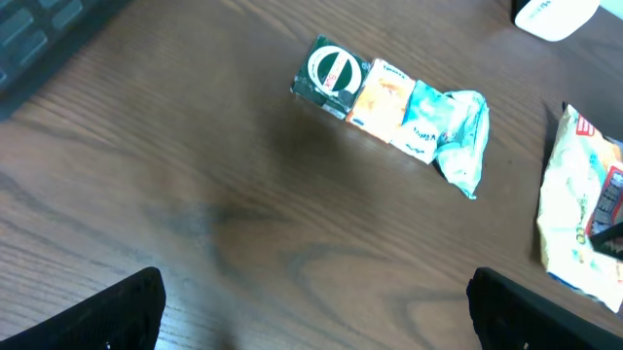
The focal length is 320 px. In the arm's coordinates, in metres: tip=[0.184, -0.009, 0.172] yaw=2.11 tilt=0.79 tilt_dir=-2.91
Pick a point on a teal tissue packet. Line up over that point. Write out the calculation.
Teal tissue packet: at (442, 134)
Where the gripper would land: (247, 274)
Error right in the image ≈ 0.181 m
Error up in the image ≈ 0.137 m
Image right, in the arm's axes = (cos(yaw), sin(yaw)) = (cos(2.11), sin(2.11)) = (-0.513, 0.858)
Image up, in the arm's axes = (-sin(yaw), cos(yaw)) = (-0.858, -0.513)
Move = error right · image right + error up · image up = 0.181 · (-0.513, 0.858) + 0.137 · (-0.858, -0.513) = (-0.210, 0.085) m
New position = tip + move = (0.184, -0.009) + (-0.210, 0.085) = (-0.026, 0.076) m
Length of the move = √((-0.210)² + 0.085²) = 0.227 m
Lined up before moving (within 0.02 m)? 0.227 ≥ 0.02, so no
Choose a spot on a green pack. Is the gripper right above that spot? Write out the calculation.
Green pack: at (329, 78)
Where the gripper would land: (247, 274)
Error right in the image ≈ 0.062 m
Error up in the image ≈ 0.182 m
Image right, in the arm's axes = (cos(yaw), sin(yaw)) = (cos(2.11), sin(2.11)) = (-0.513, 0.858)
Image up, in the arm's axes = (-sin(yaw), cos(yaw)) = (-0.858, -0.513)
Move = error right · image right + error up · image up = 0.062 · (-0.513, 0.858) + 0.182 · (-0.858, -0.513) = (-0.188, -0.040) m
New position = tip + move = (0.184, -0.009) + (-0.188, -0.040) = (-0.004, -0.049) m
Length of the move = √((-0.188)² + (-0.040)²) = 0.192 m
Lined up (within 0.02 m)? 0.192 ≥ 0.02, so no
